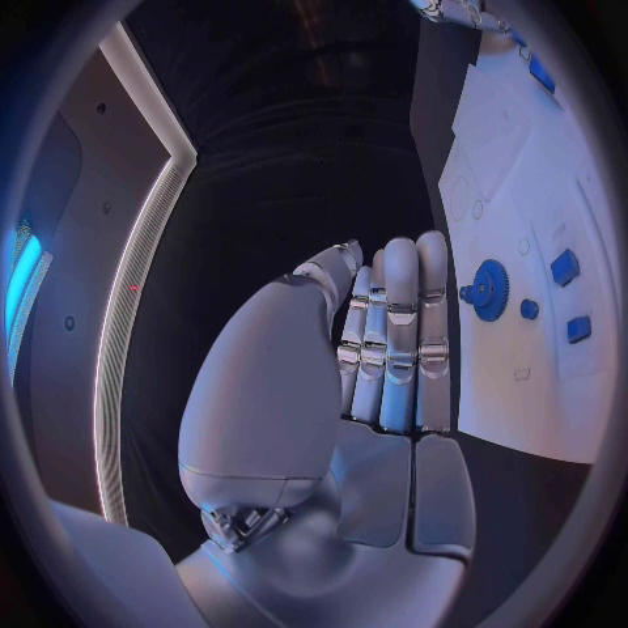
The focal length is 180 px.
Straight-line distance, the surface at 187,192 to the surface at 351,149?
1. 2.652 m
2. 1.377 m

2. 1.377 m

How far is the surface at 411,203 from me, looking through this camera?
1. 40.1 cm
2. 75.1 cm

2. 75.1 cm

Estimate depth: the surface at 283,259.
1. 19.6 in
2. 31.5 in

2. 31.5 in

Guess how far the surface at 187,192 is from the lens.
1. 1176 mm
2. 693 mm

1. 1176 mm

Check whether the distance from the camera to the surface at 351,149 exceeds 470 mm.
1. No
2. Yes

2. Yes

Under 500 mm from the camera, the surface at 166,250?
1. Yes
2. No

2. No

